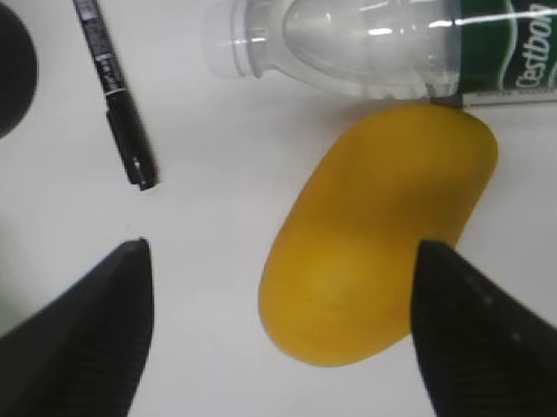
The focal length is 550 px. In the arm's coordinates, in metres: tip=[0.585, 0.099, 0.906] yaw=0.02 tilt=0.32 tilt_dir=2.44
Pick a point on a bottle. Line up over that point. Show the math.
Bottle: pixel (507, 13)
Where the gripper would land: (332, 194)
Error right in the picture: about 0.054 m
Error up in the picture: about 0.064 m
Picture right, in the arm's axes = (cos(yaw), sin(yaw)) = (cos(0.02), sin(0.02)) = (1.000, 0.020)
Picture up, in the arm's axes = (-sin(yaw), cos(yaw)) = (-0.020, 1.000)
Move = error right * picture right + error up * picture up = 0.054 * (1.000, 0.020) + 0.064 * (-0.020, 1.000) = (0.053, 0.065) m
Goal = tip + move = (0.585, 0.099) + (0.053, 0.065) = (0.638, 0.164) m
Length of the move = sqrt(0.053^2 + 0.065^2) = 0.084 m
Lined up before moving (within 0.02 m)? 0.084 >= 0.02, so no
